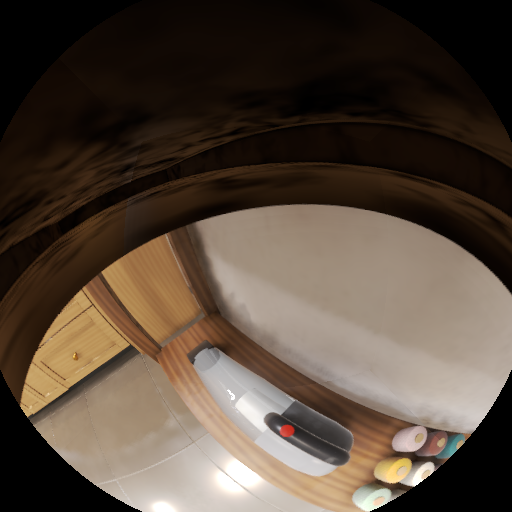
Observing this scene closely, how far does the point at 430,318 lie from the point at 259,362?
1.103ft

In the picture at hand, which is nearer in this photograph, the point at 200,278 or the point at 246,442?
the point at 246,442

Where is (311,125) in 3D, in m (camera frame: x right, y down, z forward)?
(0.040, -0.094, 0.091)

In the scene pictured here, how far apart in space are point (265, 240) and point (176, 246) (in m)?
0.22

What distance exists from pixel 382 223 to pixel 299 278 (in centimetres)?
12.3

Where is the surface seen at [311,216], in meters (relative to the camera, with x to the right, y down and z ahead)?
(0.053, -0.038, 0.152)

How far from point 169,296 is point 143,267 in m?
0.17

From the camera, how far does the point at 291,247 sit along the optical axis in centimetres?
19.1

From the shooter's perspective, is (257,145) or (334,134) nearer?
(334,134)

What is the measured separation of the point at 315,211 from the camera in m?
0.15

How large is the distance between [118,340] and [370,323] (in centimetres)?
78.0

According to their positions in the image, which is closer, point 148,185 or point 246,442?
point 246,442

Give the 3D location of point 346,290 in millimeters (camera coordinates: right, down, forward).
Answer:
(98, 37, 162)

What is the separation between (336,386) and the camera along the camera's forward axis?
0.918ft

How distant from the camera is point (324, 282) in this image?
180 mm

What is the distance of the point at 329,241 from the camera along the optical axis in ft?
0.50

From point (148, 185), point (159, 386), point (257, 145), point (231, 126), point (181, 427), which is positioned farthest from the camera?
point (159, 386)

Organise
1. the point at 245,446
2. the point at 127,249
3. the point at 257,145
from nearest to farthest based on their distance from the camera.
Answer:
the point at 127,249 < the point at 257,145 < the point at 245,446

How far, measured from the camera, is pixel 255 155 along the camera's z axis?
5.51 inches

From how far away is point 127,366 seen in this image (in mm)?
486

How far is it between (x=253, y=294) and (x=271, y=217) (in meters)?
0.17

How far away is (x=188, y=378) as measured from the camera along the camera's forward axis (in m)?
0.30

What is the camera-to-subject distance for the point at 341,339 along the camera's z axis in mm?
202
